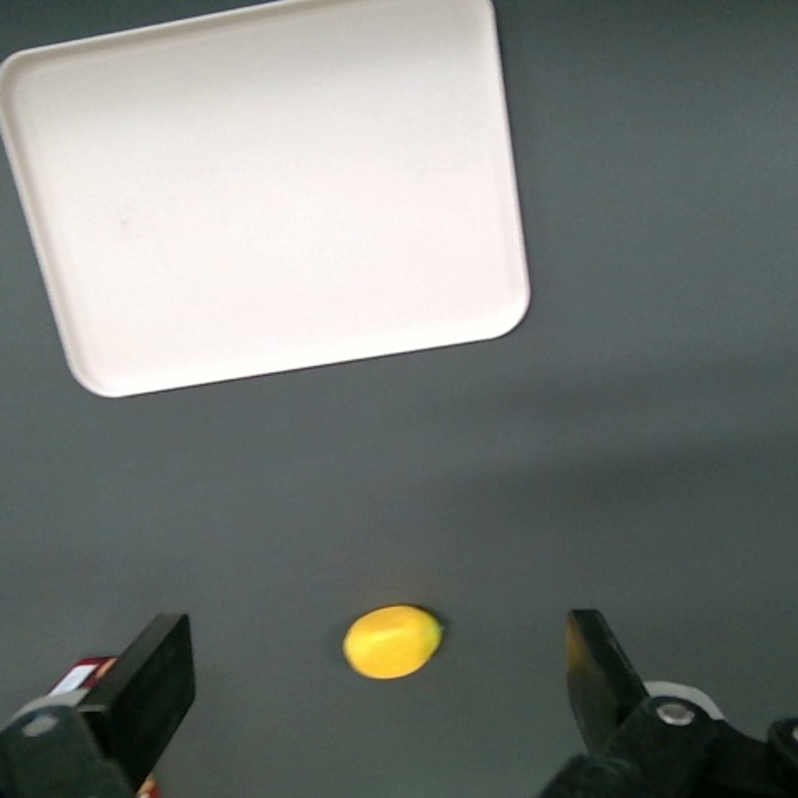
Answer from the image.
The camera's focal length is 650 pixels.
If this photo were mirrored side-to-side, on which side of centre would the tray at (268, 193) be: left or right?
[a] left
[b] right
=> [b]
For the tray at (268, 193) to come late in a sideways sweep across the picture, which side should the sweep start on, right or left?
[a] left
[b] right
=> [b]
